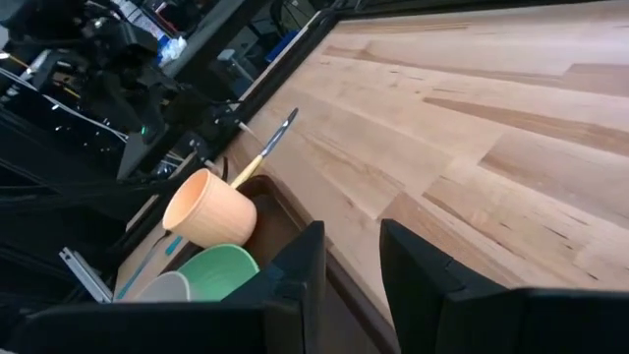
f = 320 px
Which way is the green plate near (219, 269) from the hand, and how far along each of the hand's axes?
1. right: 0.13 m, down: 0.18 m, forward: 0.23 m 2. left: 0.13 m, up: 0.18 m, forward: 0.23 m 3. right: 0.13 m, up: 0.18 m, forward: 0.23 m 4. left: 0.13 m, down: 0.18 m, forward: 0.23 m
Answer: 4
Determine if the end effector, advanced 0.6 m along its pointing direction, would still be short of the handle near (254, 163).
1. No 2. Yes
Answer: 1
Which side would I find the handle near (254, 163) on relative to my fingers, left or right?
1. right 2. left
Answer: 2
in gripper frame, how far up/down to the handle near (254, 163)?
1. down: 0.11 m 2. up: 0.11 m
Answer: 1
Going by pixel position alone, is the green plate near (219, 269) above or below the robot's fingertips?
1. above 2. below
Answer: 2
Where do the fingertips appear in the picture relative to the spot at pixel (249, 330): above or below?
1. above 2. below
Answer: 1
